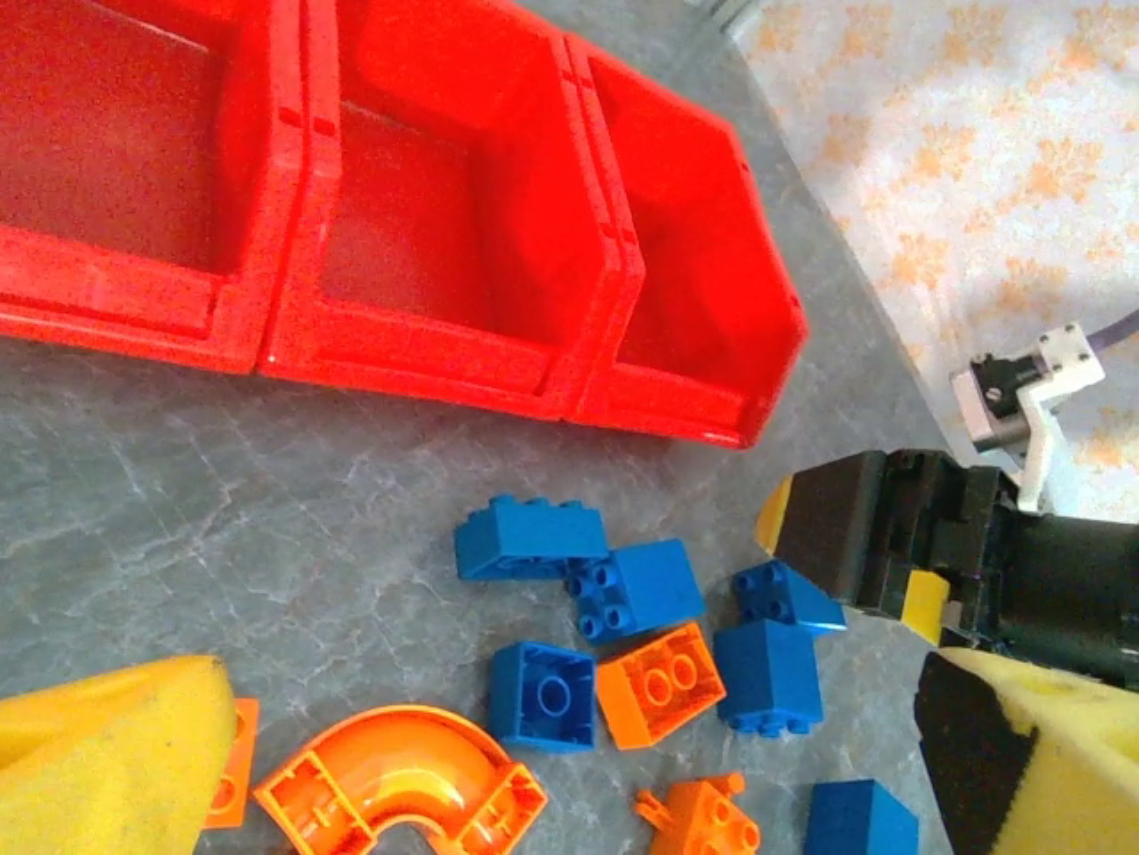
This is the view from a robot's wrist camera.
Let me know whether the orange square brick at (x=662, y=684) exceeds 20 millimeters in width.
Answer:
yes
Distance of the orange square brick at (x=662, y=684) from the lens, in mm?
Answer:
269
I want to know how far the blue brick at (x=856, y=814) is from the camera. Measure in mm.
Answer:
294
